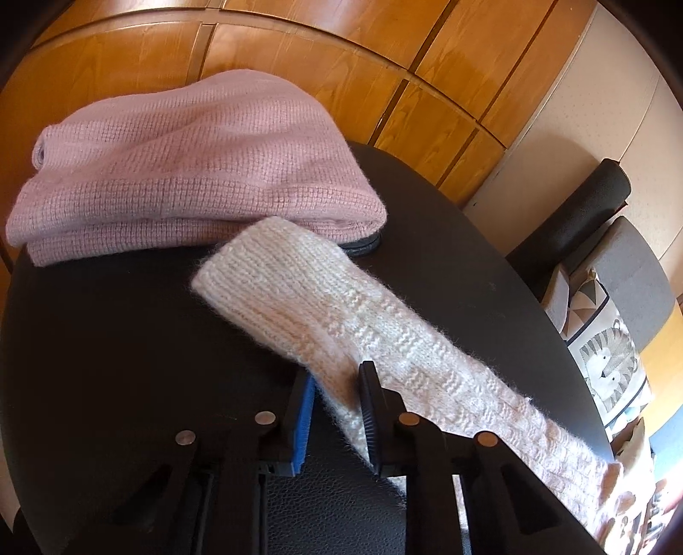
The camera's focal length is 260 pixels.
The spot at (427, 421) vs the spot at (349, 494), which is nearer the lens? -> the spot at (427, 421)
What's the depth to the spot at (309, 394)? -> 9.6 cm
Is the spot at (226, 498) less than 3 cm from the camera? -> no
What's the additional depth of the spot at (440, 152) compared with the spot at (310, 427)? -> 52.4 cm
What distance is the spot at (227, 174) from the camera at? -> 13.4 cm
